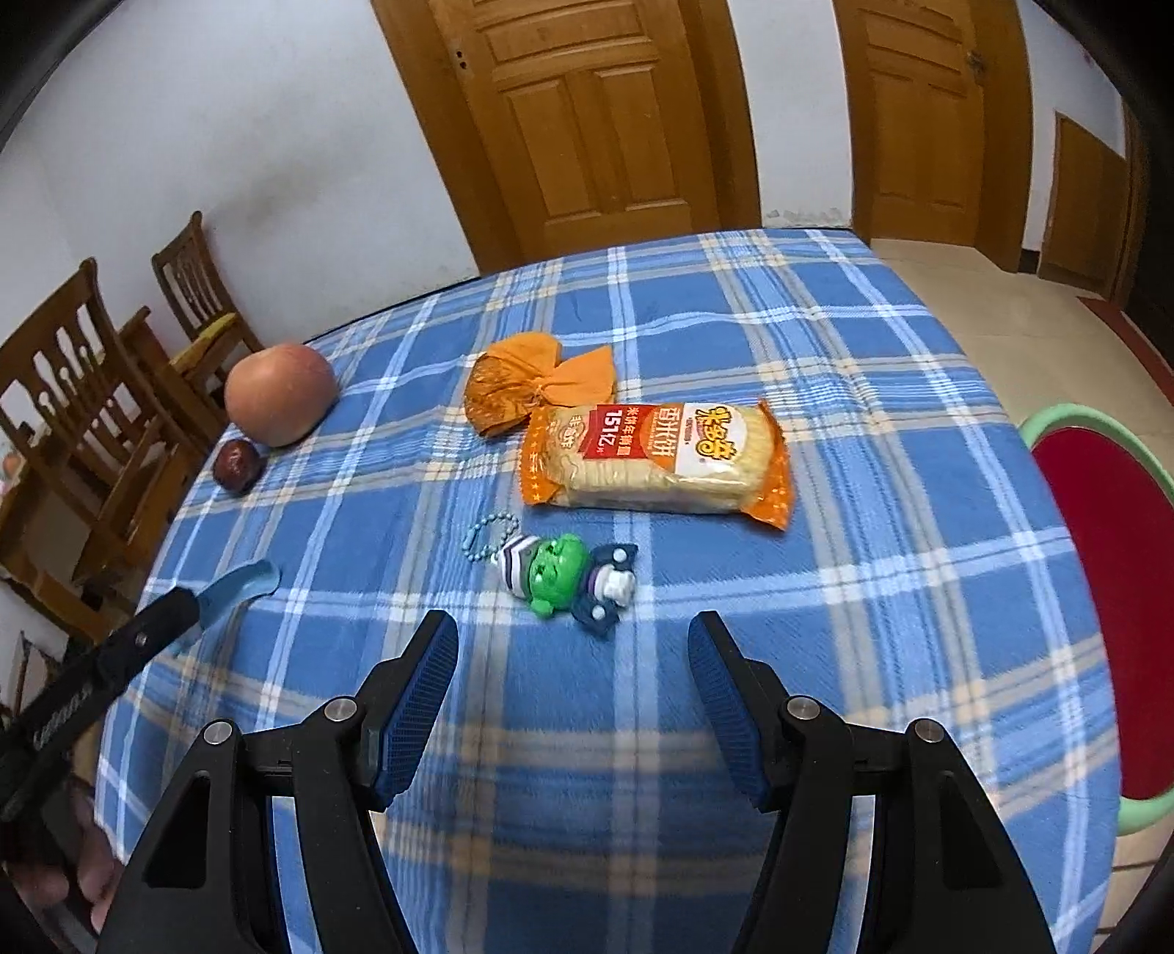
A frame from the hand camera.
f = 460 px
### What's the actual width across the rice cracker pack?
3.7 centimeters

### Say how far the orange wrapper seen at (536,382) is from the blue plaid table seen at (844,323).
It's about 16.0 centimeters.

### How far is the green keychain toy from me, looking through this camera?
The depth is 13.3 centimeters.

